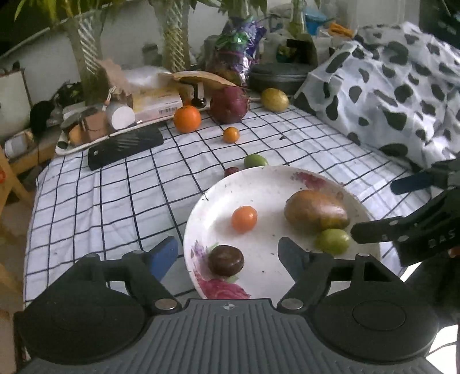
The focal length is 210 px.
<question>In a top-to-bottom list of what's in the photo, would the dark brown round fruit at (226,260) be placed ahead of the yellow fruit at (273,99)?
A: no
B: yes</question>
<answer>A</answer>
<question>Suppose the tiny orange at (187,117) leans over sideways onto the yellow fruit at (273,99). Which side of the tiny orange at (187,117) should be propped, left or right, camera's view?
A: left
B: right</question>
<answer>B</answer>
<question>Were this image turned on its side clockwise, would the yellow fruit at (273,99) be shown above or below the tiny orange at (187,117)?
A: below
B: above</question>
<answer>A</answer>
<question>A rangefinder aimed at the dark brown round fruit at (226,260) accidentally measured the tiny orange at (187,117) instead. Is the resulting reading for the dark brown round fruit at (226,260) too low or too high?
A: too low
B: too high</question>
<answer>B</answer>
